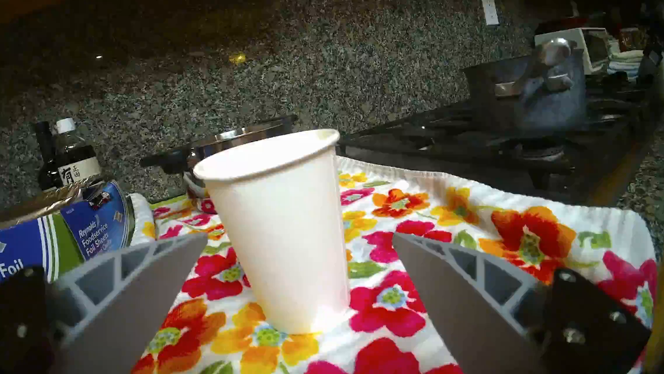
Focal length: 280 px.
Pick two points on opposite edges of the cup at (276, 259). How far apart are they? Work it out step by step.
Physical size ≈ 12.3 cm
Opposite edges: (265, 139), (283, 332)
Size in the image = sqrt((283 - 265)^2 + (332 - 139)^2) = 194 px
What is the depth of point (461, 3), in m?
0.810
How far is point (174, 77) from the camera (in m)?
0.572
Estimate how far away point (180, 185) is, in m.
0.597
